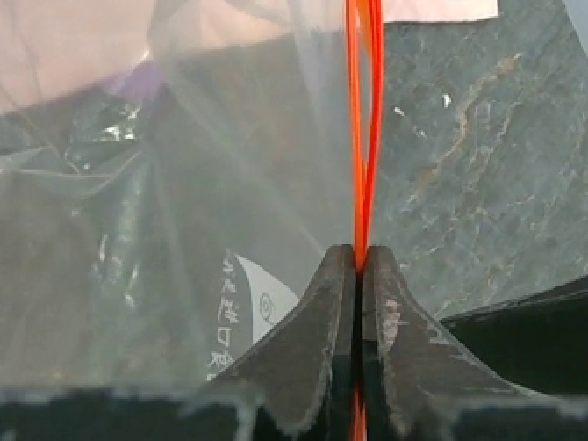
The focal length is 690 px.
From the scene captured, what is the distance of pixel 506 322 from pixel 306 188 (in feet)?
0.733

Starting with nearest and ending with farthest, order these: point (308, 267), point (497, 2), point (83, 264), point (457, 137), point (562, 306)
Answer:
point (562, 306), point (83, 264), point (308, 267), point (457, 137), point (497, 2)

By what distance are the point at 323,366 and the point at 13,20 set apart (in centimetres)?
32.6

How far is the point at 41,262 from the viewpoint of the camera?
346 mm

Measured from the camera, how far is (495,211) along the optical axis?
0.493 meters

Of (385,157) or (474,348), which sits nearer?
(474,348)

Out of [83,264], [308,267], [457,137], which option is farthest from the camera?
[457,137]

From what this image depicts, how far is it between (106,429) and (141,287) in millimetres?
340

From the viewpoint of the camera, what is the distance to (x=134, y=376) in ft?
1.177

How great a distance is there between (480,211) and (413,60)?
0.119 metres

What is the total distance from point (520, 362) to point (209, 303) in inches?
8.13

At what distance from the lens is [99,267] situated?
0.358 m

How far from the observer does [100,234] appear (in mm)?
361

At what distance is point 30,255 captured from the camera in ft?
1.131

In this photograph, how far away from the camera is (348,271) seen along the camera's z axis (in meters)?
0.128

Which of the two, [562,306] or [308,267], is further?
[308,267]

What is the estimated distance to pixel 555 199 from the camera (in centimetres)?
52.7

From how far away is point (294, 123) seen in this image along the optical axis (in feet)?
1.312

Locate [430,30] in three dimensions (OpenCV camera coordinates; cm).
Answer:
(10.2, -14.1, 49.5)

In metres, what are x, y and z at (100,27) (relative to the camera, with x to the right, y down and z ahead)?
(-0.102, -0.103, 0.370)

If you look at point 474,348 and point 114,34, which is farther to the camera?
point 114,34

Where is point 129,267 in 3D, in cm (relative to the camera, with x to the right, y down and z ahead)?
(-8.4, 2.4, 36.5)

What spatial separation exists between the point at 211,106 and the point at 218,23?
4.7cm
